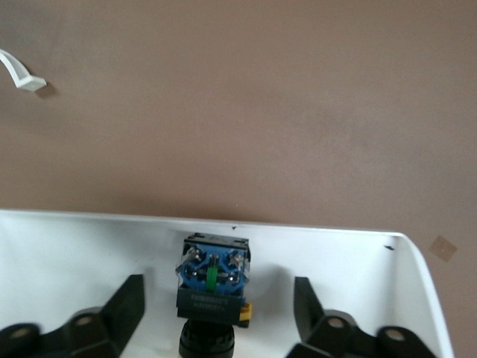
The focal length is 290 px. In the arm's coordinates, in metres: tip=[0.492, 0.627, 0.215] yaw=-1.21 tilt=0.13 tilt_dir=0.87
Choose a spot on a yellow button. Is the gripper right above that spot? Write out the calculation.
Yellow button: at (214, 288)
Where the gripper would land: (221, 285)
Gap right in the image ≈ -0.001 m
Gap up in the image ≈ 0.005 m
Image right, in the arm's axes = (cos(yaw), sin(yaw)) = (cos(-1.21), sin(-1.21)) = (0.353, -0.936)
Image up, in the arm's axes = (-sin(yaw), cos(yaw)) = (0.936, 0.353)
Move = gap right × image right + gap up × image up = -0.001 × (0.353, -0.936) + 0.005 × (0.936, 0.353) = (0.004, 0.003) m
New position = tip + move = (0.492, 0.627) + (0.004, 0.003) = (0.496, 0.630) m
Distance to move = √(0.004² + 0.003²) = 0.005 m
Lined up (within 0.02 m)? 0.005 < 0.02, so yes
